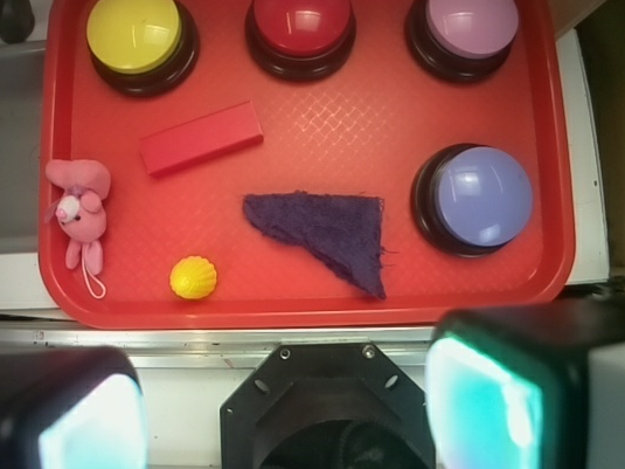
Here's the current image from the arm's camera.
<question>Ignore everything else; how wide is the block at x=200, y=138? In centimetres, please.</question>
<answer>approximately 3.1 centimetres</answer>
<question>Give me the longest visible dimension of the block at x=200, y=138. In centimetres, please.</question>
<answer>approximately 9.1 centimetres</answer>
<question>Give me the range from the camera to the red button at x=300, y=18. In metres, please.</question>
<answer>approximately 0.282 metres</answer>
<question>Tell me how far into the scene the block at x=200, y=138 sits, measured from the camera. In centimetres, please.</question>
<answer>approximately 28.5 centimetres</answer>
